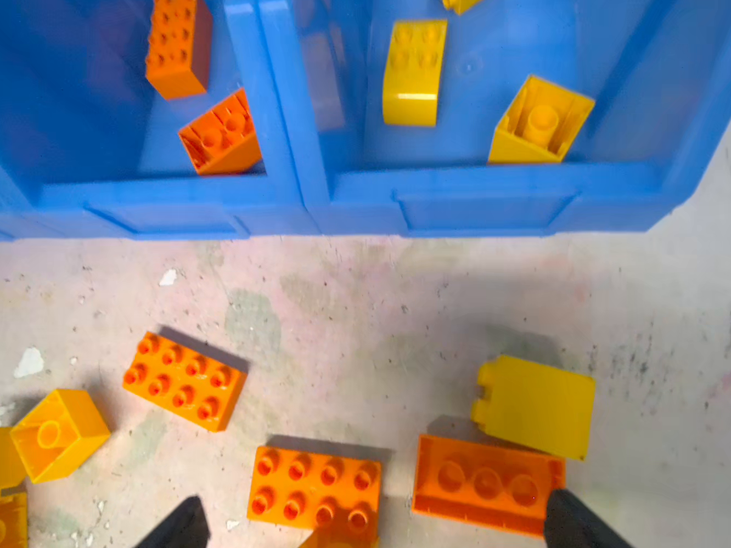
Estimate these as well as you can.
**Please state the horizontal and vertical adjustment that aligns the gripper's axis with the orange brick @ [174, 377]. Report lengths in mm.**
Left 110 millimeters; down 44 millimeters

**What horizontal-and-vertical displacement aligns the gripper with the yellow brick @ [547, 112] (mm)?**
Right 82 millimeters; up 82 millimeters

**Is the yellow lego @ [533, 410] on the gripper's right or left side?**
Right

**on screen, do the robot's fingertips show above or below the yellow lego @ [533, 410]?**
Below

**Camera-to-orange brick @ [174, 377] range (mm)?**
~209 millimeters

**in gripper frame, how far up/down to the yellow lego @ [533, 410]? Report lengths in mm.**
Down 23 millimeters

